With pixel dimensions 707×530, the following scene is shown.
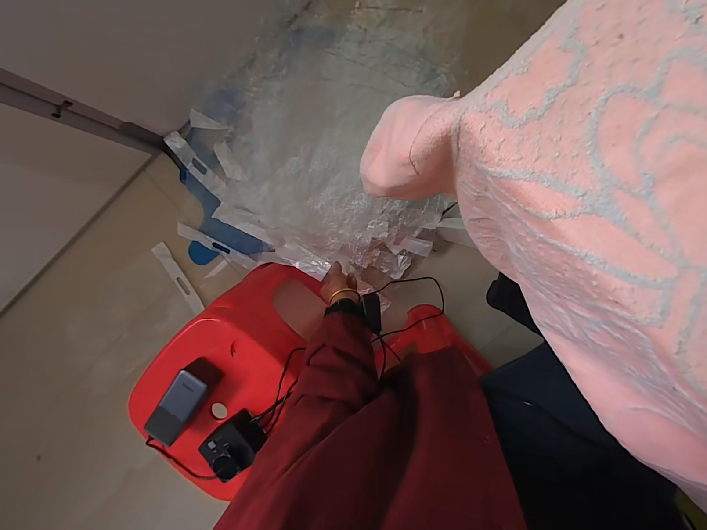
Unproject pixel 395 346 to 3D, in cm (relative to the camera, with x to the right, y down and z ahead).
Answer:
(11.0, 21.3, 80.5)

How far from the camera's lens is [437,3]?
2.384 feet

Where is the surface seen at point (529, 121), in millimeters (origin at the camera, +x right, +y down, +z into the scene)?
(96, -79, 170)

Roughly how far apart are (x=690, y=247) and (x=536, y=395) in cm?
27.5

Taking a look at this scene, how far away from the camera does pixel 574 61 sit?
164mm

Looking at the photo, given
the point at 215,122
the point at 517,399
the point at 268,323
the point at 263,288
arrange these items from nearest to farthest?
the point at 517,399
the point at 268,323
the point at 263,288
the point at 215,122

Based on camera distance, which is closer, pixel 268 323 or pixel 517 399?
pixel 517 399

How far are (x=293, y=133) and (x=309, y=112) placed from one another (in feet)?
0.205

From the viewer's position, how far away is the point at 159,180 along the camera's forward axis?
3.153 ft

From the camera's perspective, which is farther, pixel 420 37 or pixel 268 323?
pixel 420 37

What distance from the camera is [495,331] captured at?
0.908m

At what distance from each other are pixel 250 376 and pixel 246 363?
2.6 centimetres

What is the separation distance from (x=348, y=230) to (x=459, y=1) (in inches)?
23.23

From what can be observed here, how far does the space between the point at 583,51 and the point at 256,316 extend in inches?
20.99

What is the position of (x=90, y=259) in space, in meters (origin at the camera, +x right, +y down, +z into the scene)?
(-0.841, -0.016, 0.989)

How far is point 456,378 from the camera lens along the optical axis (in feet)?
1.394

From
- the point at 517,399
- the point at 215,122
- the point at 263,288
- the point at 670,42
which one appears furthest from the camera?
the point at 215,122

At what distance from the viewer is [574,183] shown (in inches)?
6.72

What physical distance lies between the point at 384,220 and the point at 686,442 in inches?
24.25

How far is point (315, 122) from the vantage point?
2.405 ft

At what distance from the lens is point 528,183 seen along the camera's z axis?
0.175 meters

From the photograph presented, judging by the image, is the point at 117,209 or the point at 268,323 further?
the point at 117,209

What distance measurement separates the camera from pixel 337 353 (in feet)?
1.461
